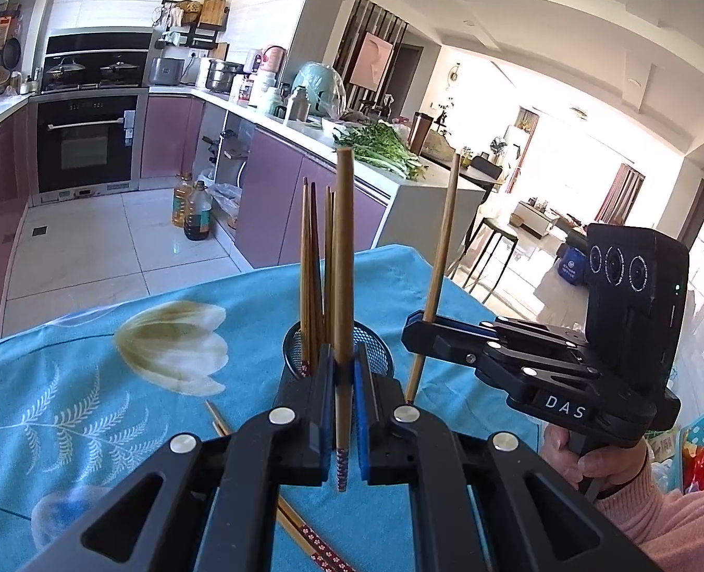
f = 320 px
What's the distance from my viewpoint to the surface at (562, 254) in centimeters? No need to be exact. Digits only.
351
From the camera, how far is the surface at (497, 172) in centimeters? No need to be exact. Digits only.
252
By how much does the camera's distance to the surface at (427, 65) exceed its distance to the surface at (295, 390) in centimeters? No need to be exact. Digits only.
362
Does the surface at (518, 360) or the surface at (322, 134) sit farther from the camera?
surface at (322, 134)
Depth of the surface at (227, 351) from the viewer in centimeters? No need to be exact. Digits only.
32
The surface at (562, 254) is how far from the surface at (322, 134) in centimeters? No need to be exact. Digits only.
373
